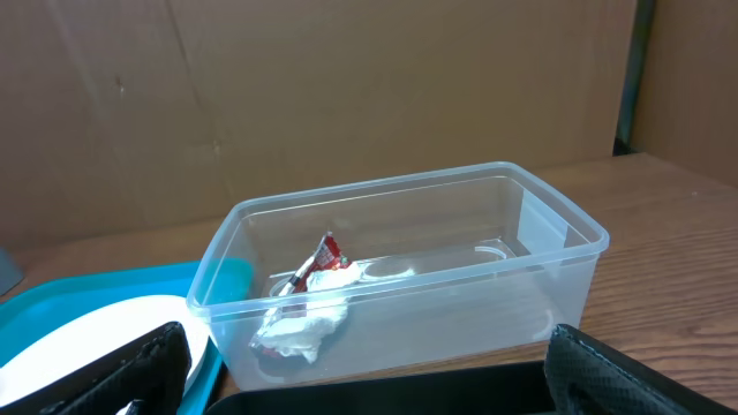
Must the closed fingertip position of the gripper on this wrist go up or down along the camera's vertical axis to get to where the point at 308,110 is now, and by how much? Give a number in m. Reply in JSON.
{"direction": "up", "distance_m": 0.180}

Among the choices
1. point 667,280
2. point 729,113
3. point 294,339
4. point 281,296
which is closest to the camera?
point 281,296

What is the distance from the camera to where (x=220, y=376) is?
31.2 cm

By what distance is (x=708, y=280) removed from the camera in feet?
1.140

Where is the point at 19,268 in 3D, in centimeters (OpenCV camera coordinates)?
(-49.0, 8.8, 52.3)

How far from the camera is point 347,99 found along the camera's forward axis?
565mm

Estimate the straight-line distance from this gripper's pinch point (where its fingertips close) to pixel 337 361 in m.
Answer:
0.219

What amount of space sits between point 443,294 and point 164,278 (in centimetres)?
36.4

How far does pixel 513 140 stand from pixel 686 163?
0.832ft

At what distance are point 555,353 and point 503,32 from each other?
1.845 ft

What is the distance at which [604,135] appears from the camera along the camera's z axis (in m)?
0.633

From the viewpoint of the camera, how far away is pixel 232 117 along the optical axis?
55.9 cm

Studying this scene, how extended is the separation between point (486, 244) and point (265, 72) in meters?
0.385

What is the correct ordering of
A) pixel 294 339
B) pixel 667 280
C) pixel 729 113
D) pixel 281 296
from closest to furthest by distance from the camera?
1. pixel 281 296
2. pixel 294 339
3. pixel 667 280
4. pixel 729 113

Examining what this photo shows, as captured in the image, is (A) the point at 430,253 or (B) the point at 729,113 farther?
(B) the point at 729,113

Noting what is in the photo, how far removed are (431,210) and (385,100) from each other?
0.219m

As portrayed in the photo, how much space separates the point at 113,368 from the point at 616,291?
403 millimetres

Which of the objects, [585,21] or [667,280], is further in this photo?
[585,21]

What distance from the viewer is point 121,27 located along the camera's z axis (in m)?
0.492

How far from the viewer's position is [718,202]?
46.8 centimetres

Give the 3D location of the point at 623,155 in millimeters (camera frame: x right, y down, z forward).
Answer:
(451, -89, 649)

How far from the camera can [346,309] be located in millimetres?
265

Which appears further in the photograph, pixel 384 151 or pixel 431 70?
pixel 384 151

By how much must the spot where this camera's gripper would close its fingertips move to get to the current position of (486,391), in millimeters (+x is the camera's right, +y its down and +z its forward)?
(80, 88, 151)

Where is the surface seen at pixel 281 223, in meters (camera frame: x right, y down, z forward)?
(-0.094, 0.019, 0.419)

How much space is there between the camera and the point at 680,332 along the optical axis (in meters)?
0.299

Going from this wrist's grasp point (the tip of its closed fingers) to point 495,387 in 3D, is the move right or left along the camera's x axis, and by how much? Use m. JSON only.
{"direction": "right", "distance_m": 0.086}
